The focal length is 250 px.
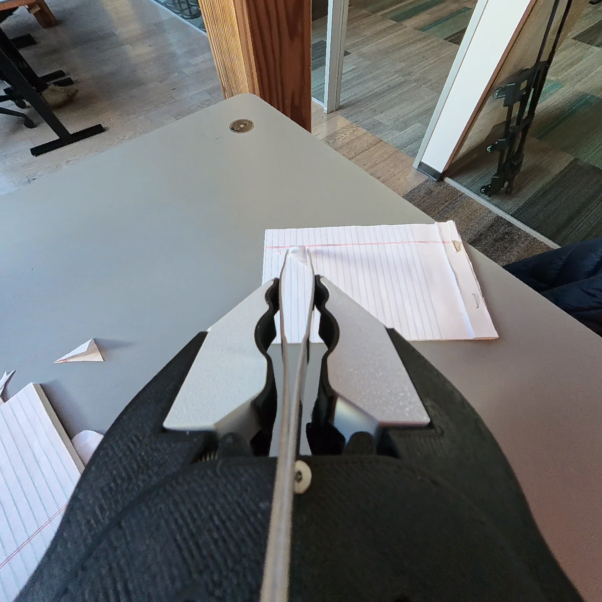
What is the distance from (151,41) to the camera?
9.518ft

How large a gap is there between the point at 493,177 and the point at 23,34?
541.8cm

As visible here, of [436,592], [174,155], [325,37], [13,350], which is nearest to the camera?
[436,592]

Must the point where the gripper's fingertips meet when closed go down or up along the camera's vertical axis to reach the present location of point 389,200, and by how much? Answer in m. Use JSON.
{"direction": "up", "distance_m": 0.102}

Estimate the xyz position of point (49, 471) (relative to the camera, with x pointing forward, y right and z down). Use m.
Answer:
(0.177, -0.176, 0.120)

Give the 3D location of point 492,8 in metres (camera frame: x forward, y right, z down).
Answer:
(1.101, 0.835, -1.274)

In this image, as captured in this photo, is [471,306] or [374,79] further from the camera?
[374,79]

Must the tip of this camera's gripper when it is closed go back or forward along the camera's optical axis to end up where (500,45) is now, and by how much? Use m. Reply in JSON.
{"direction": "forward", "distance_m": 0.996}

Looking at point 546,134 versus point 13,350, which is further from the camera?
point 546,134

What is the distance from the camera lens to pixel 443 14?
296.4cm

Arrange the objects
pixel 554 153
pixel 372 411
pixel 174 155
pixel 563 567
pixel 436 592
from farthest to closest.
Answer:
pixel 554 153 → pixel 174 155 → pixel 563 567 → pixel 372 411 → pixel 436 592

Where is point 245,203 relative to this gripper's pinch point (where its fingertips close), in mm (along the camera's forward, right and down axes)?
(143, -63, -101)

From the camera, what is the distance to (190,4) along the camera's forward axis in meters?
3.20

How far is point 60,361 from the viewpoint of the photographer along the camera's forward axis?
0.22 metres

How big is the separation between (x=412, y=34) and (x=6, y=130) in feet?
13.32

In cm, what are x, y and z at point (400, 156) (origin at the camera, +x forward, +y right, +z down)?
(187.7, 74.2, -107.3)

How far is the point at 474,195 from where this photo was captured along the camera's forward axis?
168.7 centimetres

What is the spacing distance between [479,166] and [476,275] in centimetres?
214.4

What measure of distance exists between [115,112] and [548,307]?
3237mm

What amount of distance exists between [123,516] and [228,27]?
737 millimetres

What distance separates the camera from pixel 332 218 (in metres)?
0.28

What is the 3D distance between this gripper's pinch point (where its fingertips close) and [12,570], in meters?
0.25

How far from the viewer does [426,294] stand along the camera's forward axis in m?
0.23

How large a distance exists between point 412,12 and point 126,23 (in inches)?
138.29

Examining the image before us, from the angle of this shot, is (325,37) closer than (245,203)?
No

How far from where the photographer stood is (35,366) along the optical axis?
0.22 meters

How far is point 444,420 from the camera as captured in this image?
2.52 inches
